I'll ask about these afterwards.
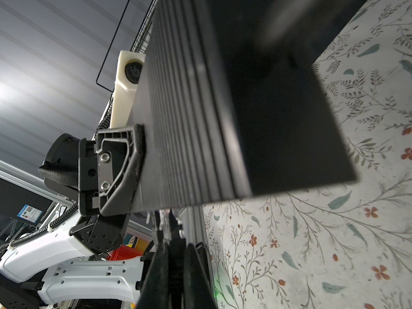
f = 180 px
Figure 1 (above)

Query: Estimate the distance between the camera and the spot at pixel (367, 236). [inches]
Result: About 10.1 in.
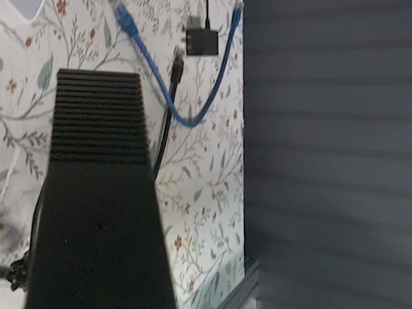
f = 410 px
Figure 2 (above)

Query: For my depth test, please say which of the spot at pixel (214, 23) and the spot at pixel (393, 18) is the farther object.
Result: The spot at pixel (393, 18).
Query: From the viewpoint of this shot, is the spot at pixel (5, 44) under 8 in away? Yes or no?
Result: No.
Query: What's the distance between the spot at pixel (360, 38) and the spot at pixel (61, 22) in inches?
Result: About 23.0 in.
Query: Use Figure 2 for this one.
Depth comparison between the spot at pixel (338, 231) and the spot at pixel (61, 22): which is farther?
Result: The spot at pixel (338, 231).
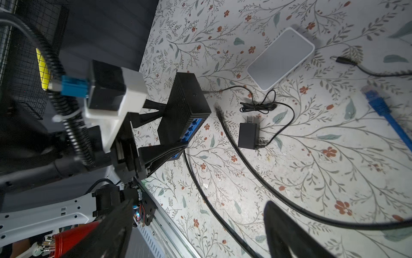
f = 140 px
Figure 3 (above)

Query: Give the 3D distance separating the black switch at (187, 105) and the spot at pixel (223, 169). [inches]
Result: About 8.3 in.
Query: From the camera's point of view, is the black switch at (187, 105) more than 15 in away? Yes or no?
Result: No.
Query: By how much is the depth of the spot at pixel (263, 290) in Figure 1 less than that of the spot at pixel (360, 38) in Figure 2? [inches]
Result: 18.0 in.
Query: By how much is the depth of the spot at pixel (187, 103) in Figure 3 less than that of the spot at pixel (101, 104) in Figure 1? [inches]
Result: 11.6 in.
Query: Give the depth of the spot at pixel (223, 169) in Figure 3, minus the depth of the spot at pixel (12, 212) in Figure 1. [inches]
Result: -9.3 in.
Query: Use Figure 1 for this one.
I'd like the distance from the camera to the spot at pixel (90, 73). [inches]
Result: About 17.1 in.
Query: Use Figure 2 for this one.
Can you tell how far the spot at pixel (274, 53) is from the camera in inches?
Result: About 32.7 in.
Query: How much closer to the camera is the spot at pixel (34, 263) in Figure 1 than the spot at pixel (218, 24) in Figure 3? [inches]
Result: 5.4 in.
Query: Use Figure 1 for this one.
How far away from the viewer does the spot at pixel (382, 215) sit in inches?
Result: About 10.1 in.
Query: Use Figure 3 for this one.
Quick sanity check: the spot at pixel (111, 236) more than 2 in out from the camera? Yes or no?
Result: Yes.
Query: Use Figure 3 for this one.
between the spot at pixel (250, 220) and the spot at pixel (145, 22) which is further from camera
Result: The spot at pixel (145, 22).
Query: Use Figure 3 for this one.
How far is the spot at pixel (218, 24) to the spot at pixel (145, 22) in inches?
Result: About 16.5 in.
